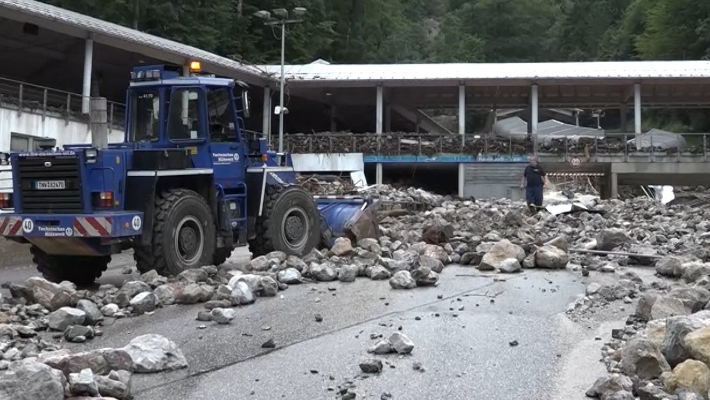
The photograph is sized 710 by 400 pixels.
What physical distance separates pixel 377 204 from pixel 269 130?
74.1ft

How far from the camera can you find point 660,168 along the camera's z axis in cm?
3242

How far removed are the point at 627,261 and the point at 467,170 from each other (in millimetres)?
21037

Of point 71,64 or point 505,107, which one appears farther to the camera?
point 505,107

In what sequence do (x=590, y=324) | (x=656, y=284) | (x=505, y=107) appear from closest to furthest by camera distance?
(x=590, y=324), (x=656, y=284), (x=505, y=107)

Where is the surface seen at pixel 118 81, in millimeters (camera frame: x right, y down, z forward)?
(-10446, -5227, 35493)

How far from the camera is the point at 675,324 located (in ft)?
20.1

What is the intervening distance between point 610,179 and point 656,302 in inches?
1057

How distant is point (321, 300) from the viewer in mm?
9028

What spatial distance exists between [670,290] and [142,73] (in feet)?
23.8

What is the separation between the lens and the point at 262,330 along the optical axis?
7.60 metres

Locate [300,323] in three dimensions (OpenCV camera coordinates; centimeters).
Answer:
(-52, 120, 783)

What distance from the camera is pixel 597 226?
16763 millimetres

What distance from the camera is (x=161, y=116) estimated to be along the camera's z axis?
35.7 ft

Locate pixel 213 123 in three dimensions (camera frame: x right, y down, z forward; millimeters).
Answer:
(-1972, -1062, 11175)

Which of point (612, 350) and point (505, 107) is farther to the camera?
point (505, 107)

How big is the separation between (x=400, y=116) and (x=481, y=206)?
861 inches

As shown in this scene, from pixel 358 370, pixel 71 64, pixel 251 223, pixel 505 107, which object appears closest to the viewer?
pixel 358 370

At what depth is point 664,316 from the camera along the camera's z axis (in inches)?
286

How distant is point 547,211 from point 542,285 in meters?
8.47

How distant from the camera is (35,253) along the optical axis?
438 inches

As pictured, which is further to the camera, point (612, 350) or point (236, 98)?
point (236, 98)

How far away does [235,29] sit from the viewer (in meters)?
48.1
